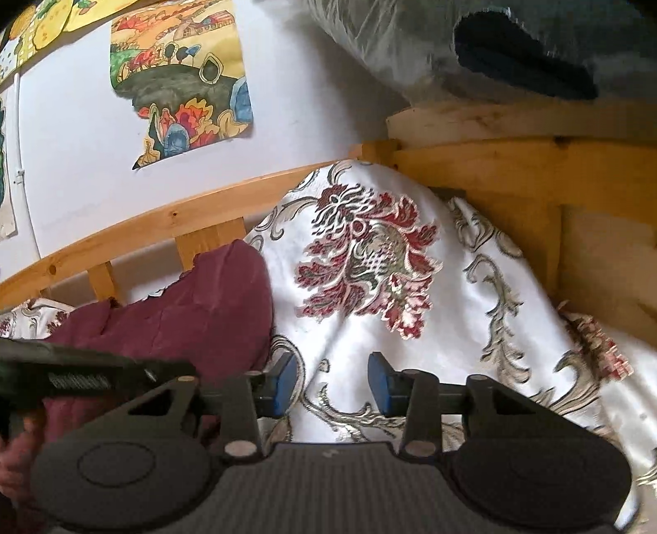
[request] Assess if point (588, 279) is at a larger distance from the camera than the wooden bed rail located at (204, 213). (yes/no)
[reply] no
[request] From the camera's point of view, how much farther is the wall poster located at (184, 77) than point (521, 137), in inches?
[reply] about 8.6in
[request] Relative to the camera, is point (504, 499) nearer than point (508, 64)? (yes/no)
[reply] yes
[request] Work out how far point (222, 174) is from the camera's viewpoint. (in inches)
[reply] about 20.1in
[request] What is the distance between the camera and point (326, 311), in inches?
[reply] about 10.0in
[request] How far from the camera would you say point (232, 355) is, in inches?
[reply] about 9.5in
